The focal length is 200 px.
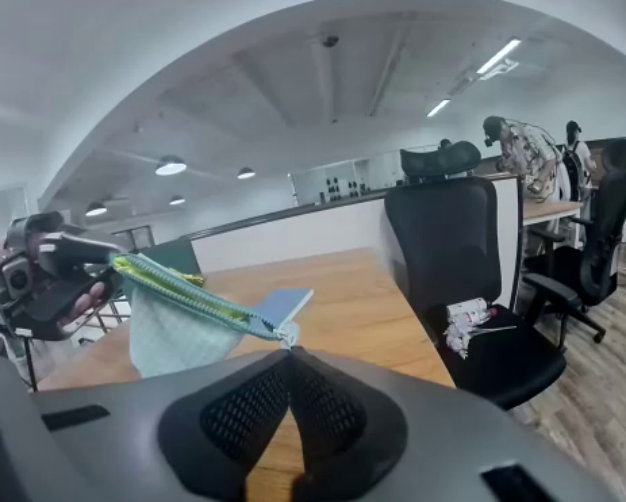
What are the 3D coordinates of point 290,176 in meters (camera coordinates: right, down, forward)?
(-0.599, -2.014, 5.313)

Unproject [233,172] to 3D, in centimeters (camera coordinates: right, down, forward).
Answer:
(-225.6, -226.7, 536.9)

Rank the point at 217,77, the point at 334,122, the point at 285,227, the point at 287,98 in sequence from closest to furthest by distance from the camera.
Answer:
the point at 285,227, the point at 217,77, the point at 287,98, the point at 334,122

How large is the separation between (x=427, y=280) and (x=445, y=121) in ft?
19.977

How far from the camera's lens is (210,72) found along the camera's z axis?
2277 millimetres

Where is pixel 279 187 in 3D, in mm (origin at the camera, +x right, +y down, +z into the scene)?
(-907, -1746, 5402)

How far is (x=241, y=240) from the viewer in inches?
39.43

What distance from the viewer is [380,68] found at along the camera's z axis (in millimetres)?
3065

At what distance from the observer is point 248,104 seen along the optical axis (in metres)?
3.470

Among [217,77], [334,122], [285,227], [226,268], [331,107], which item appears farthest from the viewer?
[334,122]

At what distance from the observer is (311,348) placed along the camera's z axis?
1.228 ft

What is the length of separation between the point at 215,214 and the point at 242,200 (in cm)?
92.8

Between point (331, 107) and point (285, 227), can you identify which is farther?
point (331, 107)

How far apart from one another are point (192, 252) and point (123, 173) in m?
4.389

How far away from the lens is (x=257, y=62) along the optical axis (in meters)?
2.445

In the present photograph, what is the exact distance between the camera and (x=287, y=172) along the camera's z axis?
529.8 centimetres

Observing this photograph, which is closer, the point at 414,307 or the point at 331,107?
the point at 414,307

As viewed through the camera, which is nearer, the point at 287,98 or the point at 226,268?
the point at 226,268

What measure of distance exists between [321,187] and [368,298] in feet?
18.269

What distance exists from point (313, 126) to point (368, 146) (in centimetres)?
157.4

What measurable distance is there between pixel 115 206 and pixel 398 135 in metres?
7.686

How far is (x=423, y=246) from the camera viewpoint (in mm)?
794

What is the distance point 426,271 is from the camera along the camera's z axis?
2.620 feet
